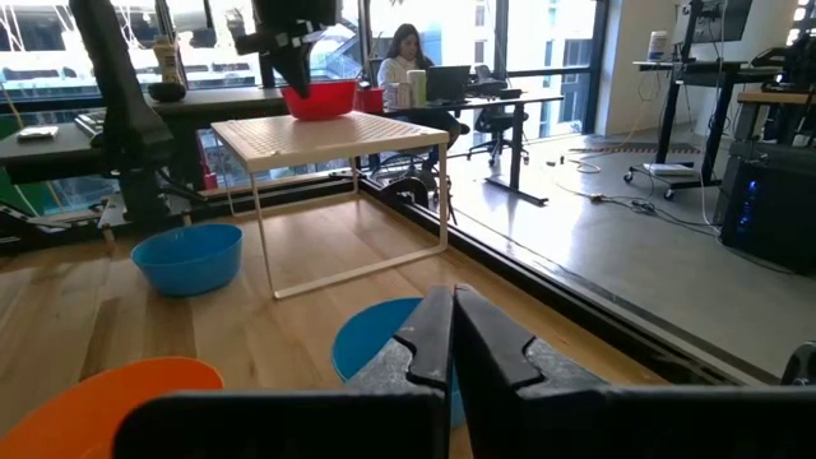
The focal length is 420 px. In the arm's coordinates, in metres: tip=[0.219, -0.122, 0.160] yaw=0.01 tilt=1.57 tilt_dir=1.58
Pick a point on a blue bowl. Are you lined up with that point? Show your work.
Blue bowl: pixel (205, 265)
Spot straight below the gripper: below the picture
Gap right in the picture ~ -0.241 m
Gap up in the picture ~ 0.308 m
Picture right, in the arm's axes = (cos(yaw), sin(yaw)) = (cos(0.01), sin(0.01)) = (1.000, 0.010)
Picture up, in the arm's axes = (-sin(yaw), cos(yaw)) = (-0.010, 1.000)
Move = gap right * picture right + gap up * picture up = -0.241 * (1.000, 0.010) + 0.308 * (-0.010, 1.000) = (-0.244, 0.306) m
Target = tip + move = (0.219, -0.122) + (-0.244, 0.306) = (-0.025, 0.184) m
Length of the move = sqrt((-0.244)**2 + 0.306**2) = 0.391 m
Lined up (within 0.02 m)? 0.391 >= 0.02, so no
